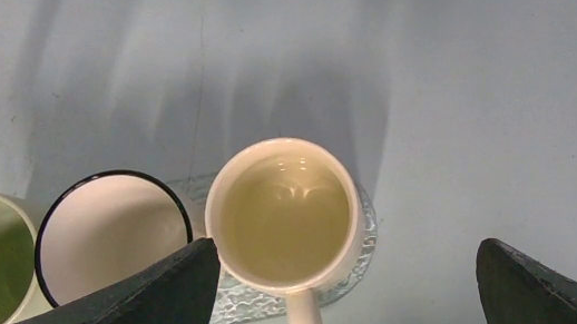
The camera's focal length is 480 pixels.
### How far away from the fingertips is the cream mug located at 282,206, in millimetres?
210 millimetres.

